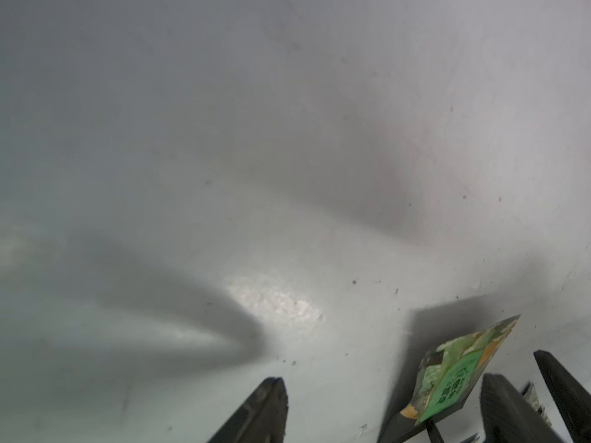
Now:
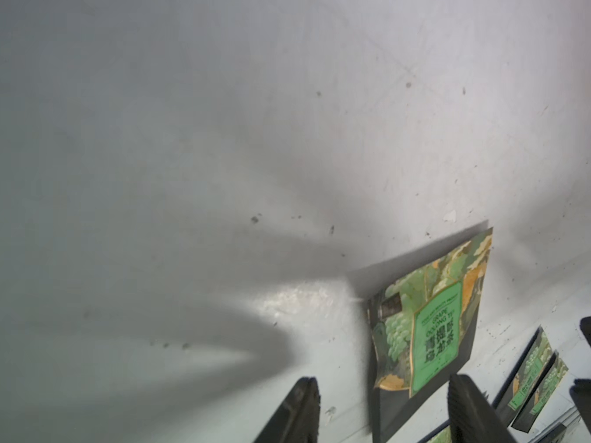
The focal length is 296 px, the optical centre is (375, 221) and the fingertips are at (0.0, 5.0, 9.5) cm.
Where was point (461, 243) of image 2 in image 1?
[484, 311]
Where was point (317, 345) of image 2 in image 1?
[366, 373]
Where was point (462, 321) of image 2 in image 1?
[470, 378]
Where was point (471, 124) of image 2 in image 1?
[500, 221]
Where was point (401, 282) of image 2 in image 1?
[449, 343]
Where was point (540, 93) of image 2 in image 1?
[554, 198]
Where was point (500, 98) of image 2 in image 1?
[524, 202]
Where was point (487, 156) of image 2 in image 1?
[509, 242]
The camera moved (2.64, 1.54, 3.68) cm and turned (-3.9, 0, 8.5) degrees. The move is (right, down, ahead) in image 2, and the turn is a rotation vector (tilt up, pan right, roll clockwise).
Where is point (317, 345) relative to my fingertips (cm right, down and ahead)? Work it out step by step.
Same point in image 1: (366, 373)
Lens distortion: small
Corrected for the turn = (366, 373) rotated by (3.9, 0, -8.5) degrees = (387, 348)
Shift in x = 387 - 317 = 70 px
Pixels from centre = 387 - 375 = 12 px
Depth = (focal length · move right - pixels from centre · move ahead) / shift = (296 · 2.64 - 12 · 3.68) / 70 = (781.44 - 44.16) / 70 = 737.28 / 70 = 10.5 cm
Right of the camera ≈ -2.1 cm
Down from the camera ≈ 4.1 cm
From the fingertips = (right, down, depth) - fingertips = (-2.1, 4.1, 10.5) - (0.0, 5.0, 9.5) = (-2.1, -0.9, 1.0) cm
If I closed now, would that point be between the fingertips? maybe
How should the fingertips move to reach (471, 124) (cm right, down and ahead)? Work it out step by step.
Same point in image 1: (500, 221)
Lens distortion: small, but non-square pixels can throw off triangulation
Depth ≈ 11.5 cm
Right of the camera ≈ 3.7 cm
Down from the camera ≈ -3.5 cm
From the fingertips = (right, down, depth) - fingertips = (3.7, -3.5, 11.5) - (0.0, 5.0, 9.5) = (3.7, -8.5, 2.0) cm
If I closed now, would that point be between the fingertips? no
